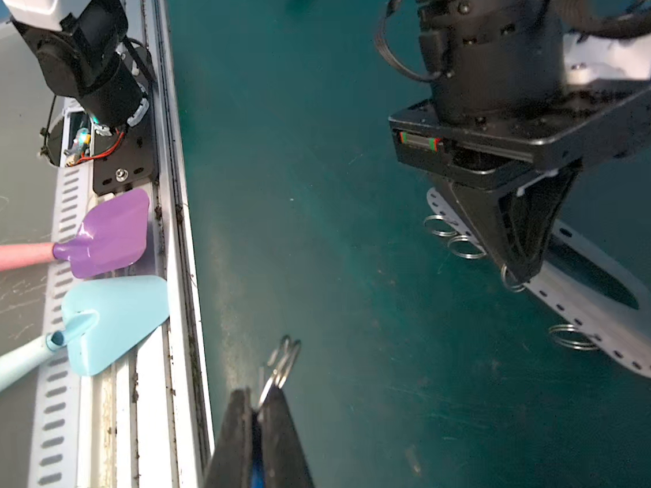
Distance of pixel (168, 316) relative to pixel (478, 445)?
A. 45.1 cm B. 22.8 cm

B

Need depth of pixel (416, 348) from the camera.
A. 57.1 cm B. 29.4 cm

B

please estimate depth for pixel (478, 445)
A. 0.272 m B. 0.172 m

A

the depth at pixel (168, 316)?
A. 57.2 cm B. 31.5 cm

B

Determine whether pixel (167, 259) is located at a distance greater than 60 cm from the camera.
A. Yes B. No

B

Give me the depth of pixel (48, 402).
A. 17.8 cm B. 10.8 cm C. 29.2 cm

C

